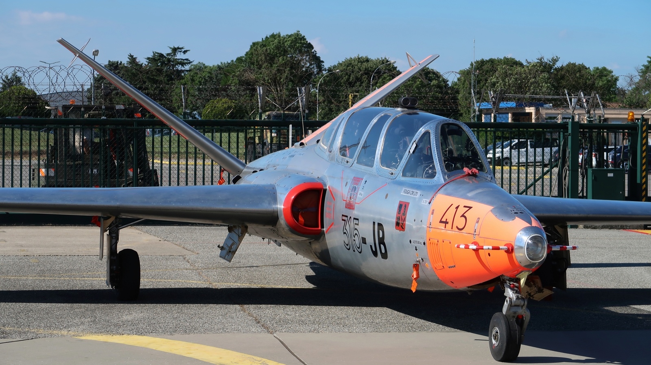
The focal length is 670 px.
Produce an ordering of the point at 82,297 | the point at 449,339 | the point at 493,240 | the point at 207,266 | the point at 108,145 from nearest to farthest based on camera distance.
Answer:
the point at 493,240 → the point at 449,339 → the point at 82,297 → the point at 207,266 → the point at 108,145

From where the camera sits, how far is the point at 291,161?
9.32m

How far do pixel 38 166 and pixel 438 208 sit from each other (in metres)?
12.9

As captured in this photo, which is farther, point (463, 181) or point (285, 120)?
point (285, 120)

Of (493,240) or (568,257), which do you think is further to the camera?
(568,257)

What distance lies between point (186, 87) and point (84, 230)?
18.9ft

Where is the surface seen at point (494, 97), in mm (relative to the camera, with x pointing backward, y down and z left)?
(-22344, -2834, -5661)

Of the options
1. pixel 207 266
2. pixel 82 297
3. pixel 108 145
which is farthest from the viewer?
pixel 108 145

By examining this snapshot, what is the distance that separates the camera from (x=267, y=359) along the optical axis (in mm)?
6090

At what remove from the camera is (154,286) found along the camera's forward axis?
9609 millimetres

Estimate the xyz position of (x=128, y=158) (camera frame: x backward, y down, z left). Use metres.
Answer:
(-17.52, -0.63, 5.15)

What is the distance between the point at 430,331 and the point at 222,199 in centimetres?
293

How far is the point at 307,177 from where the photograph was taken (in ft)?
27.3

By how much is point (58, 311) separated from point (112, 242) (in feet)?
4.46

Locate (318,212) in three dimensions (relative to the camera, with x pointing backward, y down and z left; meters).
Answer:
(-8.06, 0.37, 0.09)

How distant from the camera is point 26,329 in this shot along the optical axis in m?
7.05

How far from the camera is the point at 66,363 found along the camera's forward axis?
582 cm

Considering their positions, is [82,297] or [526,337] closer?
[526,337]

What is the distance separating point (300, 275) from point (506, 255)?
5.78m

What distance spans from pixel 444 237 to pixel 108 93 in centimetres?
1717

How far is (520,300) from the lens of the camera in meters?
5.72

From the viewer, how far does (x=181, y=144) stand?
30.7m

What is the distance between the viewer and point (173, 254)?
1242cm
